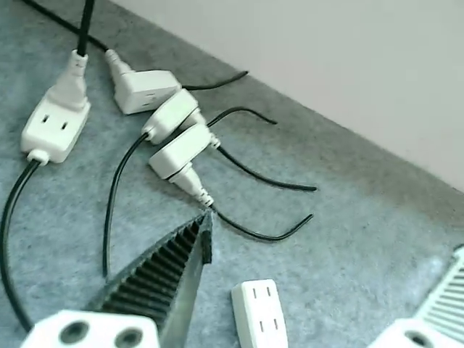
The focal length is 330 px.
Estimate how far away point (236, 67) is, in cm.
39.6
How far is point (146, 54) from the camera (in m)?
0.336
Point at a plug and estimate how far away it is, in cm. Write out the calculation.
Position in the image: (141, 90)
Endpoints: (114, 83), (169, 71)
Span in the image = √((169 − 114)² + (83 − 71)²) = 56 px
Real span ≈ 4.9 cm
Depth = focal length × real span ÷ span in the image = 330 × 4.9 ÷ 56 = 28.9 cm
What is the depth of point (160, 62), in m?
0.340
